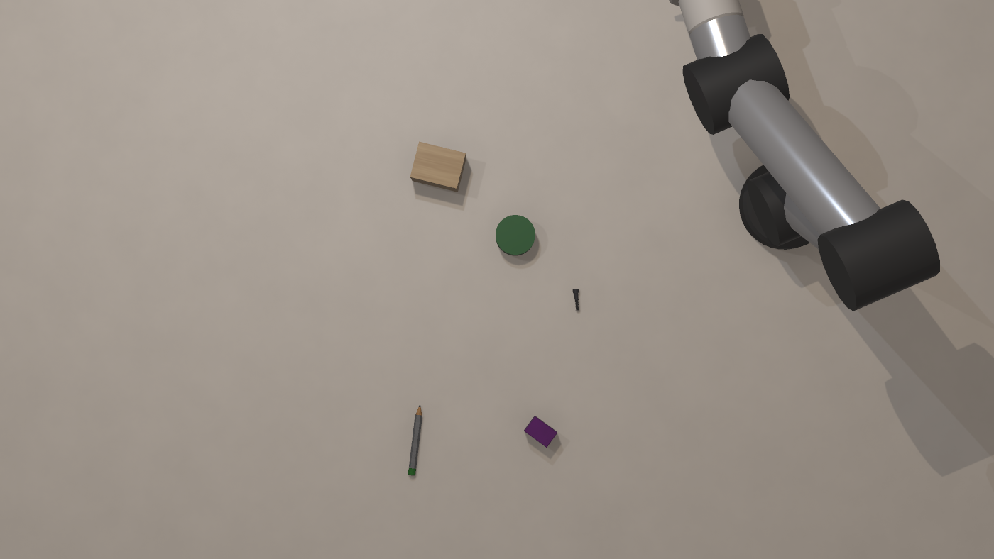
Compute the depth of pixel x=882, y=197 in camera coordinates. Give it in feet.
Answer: 5.6 ft
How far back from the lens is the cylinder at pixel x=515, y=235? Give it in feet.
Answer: 5.6 ft
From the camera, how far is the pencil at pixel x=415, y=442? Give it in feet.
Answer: 5.6 ft
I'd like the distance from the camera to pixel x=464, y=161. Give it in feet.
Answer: 5.6 ft
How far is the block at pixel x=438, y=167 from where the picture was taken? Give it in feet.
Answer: 5.5 ft
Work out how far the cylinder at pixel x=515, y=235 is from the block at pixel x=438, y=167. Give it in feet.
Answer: 0.4 ft
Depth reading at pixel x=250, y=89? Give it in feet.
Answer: 5.7 ft
